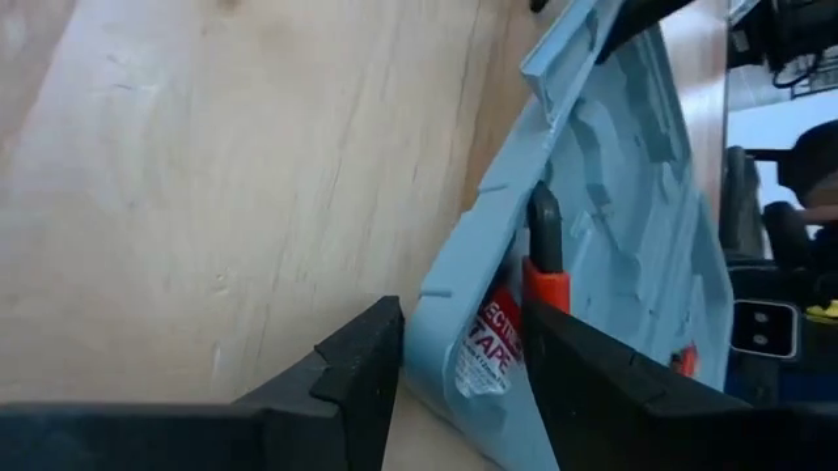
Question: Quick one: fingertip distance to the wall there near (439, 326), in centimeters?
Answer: 1.8 centimeters

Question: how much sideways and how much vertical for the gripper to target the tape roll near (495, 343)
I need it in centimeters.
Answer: right: 0.9 centimeters; down: 0.9 centimeters

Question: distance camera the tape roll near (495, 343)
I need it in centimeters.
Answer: 11.3 centimeters

